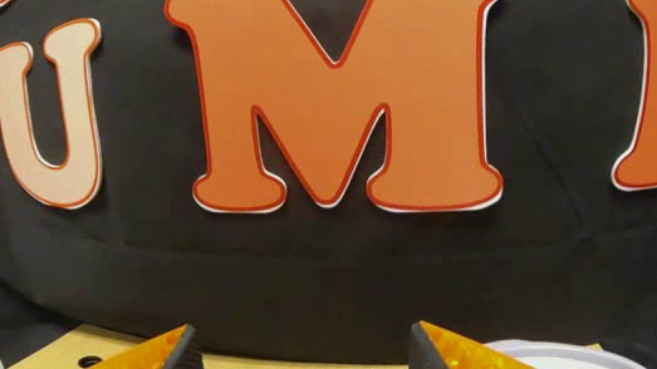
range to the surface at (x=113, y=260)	50.1 cm.
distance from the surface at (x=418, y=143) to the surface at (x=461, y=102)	6.1 cm.
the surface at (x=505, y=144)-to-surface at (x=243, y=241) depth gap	7.9 cm.
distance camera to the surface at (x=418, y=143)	37.3 cm.
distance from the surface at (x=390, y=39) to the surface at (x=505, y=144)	16.2 cm.
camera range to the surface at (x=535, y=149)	36.9 cm.
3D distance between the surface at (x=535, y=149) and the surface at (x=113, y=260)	55.2 cm.
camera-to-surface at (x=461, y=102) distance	35.7 cm.
